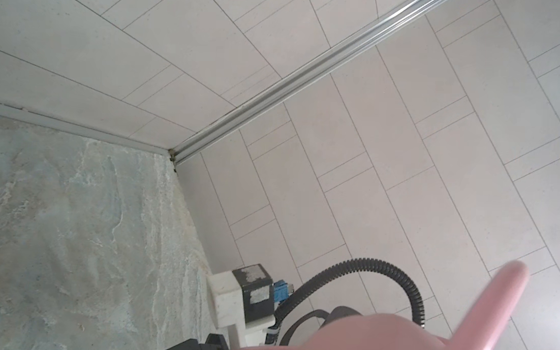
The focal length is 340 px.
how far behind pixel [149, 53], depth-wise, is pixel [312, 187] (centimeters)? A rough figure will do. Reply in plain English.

The distance from the camera to pixel [312, 187] exceeds that to pixel [149, 53] by 21 centimetres.

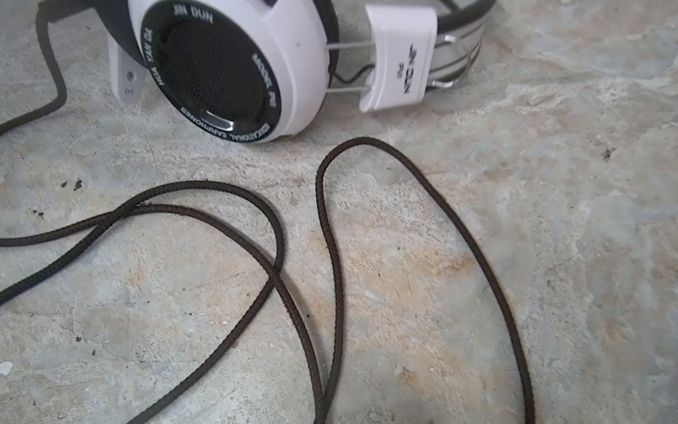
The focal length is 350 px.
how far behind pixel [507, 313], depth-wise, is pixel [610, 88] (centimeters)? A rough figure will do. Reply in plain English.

The distance from the camera to pixel [610, 88] exceeds that to pixel [507, 313] by 7 centimetres.

